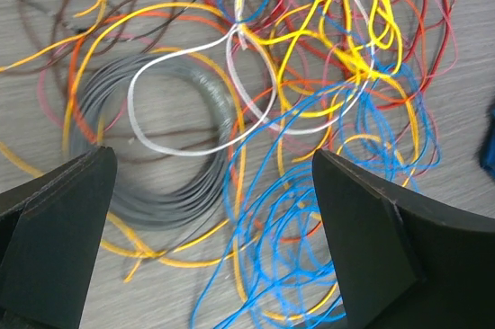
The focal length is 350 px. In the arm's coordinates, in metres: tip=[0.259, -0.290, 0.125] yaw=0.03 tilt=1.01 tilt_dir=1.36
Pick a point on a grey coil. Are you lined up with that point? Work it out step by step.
Grey coil: pixel (147, 209)
Where the gripper would land if lowered vertically: (162, 154)
Offset right in the picture ~ -0.011 m
Offset up in the picture ~ -0.037 m
Picture right, in the arm's axes = (cos(yaw), sin(yaw)) = (cos(0.03), sin(0.03)) = (1.000, 0.030)
Picture up, in the arm's axes = (-sin(yaw), cos(yaw)) = (-0.030, 1.000)
Move = offset right * picture right + offset up * picture up = -0.011 * (1.000, 0.030) + (-0.037) * (-0.030, 1.000) = (-0.010, -0.037) m
Goal = tip + move = (0.259, -0.290) + (-0.010, -0.037) = (0.249, -0.327) m
Distance to move = sqrt((-0.010)**2 + (-0.037)**2) = 0.038 m
Lined up (within 0.02 m)? 0.038 >= 0.02, so no
